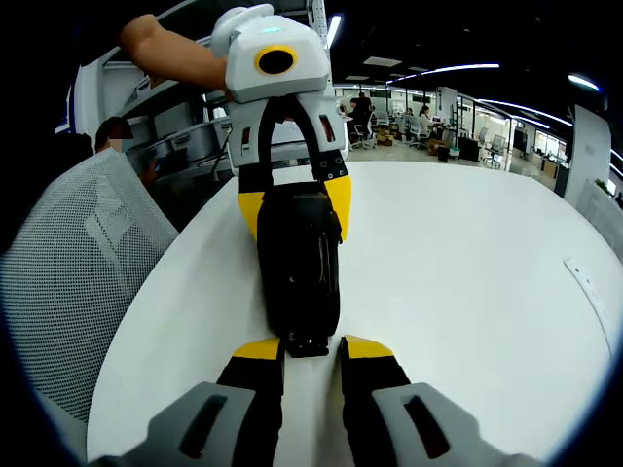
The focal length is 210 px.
the spot at (173, 281) z distance from camera (mm): 184
the tape measure at (300, 264) distance from lens (mm): 106
measured depth of the spot at (157, 249) (mm): 238
